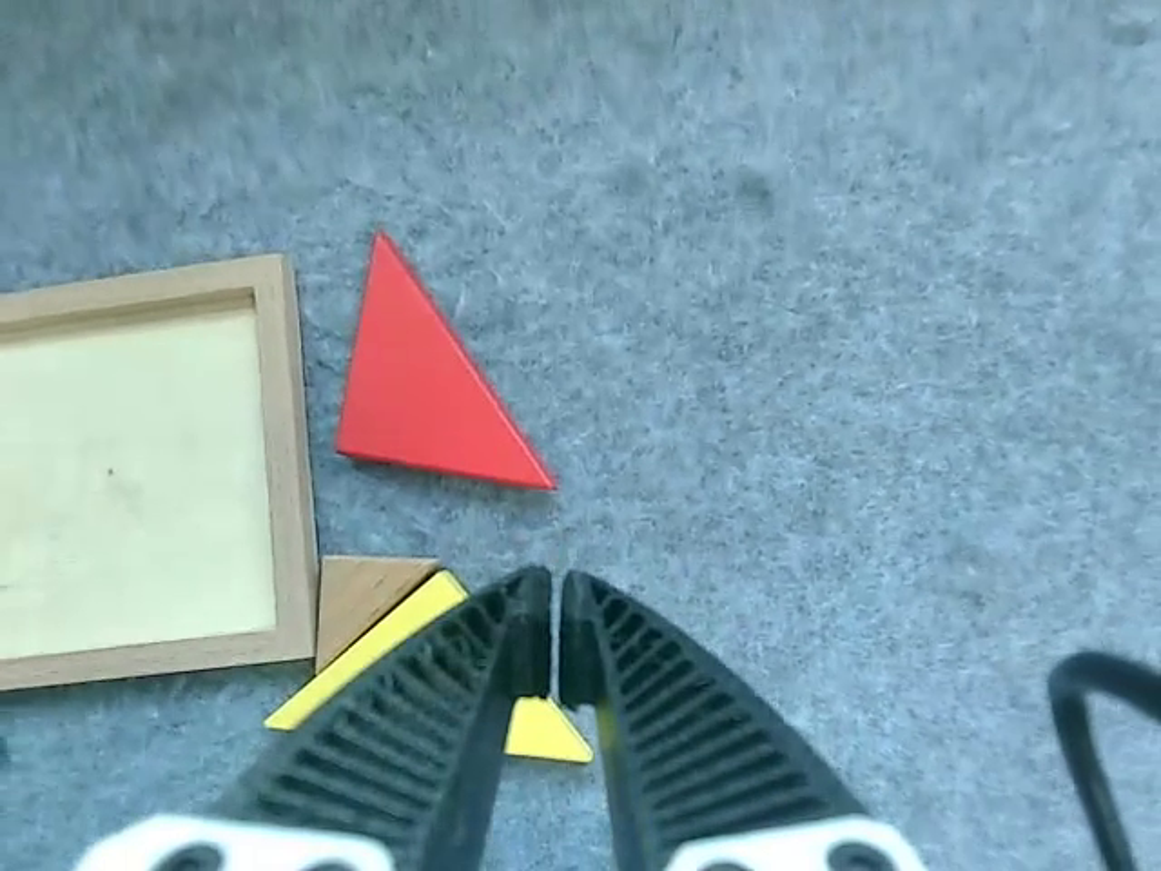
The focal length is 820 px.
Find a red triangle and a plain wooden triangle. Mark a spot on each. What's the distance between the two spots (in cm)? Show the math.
Red triangle: pixel (421, 409), depth: about 23.7 cm
Plain wooden triangle: pixel (360, 588), depth: about 23.5 cm
Offset in the image plane: about 5.4 cm
Depth offset = 23.7 - 23.5 = 0.2 cm
Total distance = sqrt(offset in the image plane^2 + depth offset^2) = sqrt(5.4^2 + 0.2^2) = 5.4 cm
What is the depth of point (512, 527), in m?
0.240
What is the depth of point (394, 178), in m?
0.255
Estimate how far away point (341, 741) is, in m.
0.087
